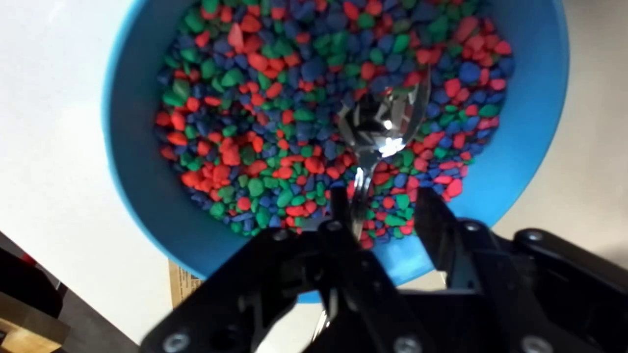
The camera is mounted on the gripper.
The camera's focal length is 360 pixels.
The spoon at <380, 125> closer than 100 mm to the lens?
No
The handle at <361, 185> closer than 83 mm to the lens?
No
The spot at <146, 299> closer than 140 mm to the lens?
No
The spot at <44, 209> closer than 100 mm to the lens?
No
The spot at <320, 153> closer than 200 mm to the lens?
Yes
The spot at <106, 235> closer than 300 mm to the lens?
Yes
